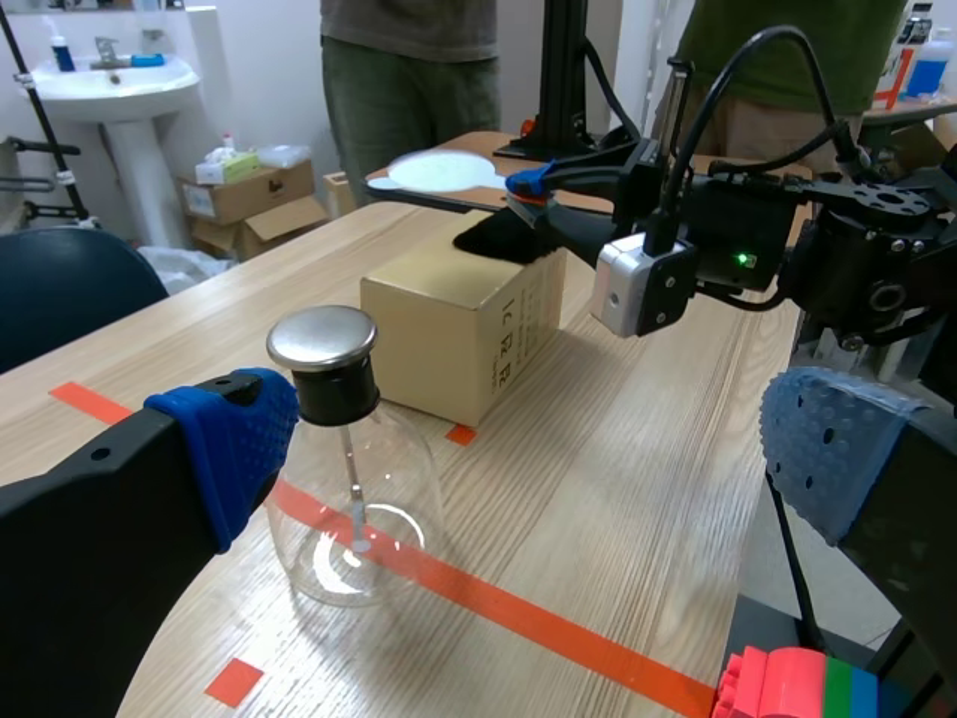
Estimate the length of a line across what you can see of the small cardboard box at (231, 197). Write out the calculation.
Physical span ≈ 49.1 cm
Edge pixels: (182, 205), (314, 186)
Span in the image = √((314 − 182)² + (205 − 186)²) = 133 px
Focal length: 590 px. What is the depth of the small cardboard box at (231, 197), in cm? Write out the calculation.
Distance = focal length × physical span ÷ span in the image = 590 × 49.1 ÷ 133 = 217.8 cm
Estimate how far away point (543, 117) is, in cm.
105.7
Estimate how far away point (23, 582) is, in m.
0.060
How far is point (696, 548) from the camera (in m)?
0.352
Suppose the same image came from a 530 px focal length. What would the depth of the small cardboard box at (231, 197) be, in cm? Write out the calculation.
Distance = focal length × physical span ÷ span in the image = 530 × 49.1 ÷ 133 = 195.7 cm
